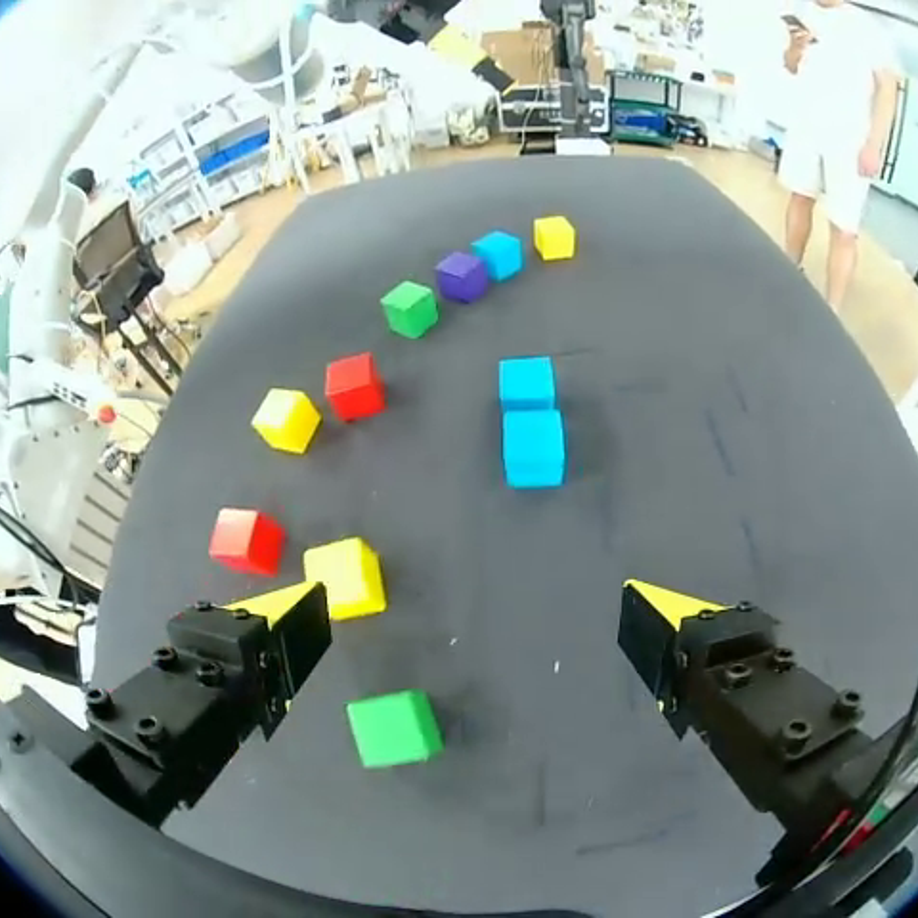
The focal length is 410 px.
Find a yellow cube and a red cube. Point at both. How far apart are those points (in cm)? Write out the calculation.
Yellow cube: pixel (287, 419), depth ≈ 23.4 cm
Red cube: pixel (354, 387), depth ≈ 24.3 cm
Difference in the image plane ≈ 4.8 cm
Depth difference = 24.3 - 23.4 = 0.9 cm
Distance = √(difference in the image plane² + depth difference²) = √(4.8² + 0.9²) = 4.9 cm
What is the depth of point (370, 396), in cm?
25.2
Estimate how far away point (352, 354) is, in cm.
30.4
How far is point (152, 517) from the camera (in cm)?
23.8
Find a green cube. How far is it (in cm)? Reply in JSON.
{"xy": [393, 725], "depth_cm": 13.3}
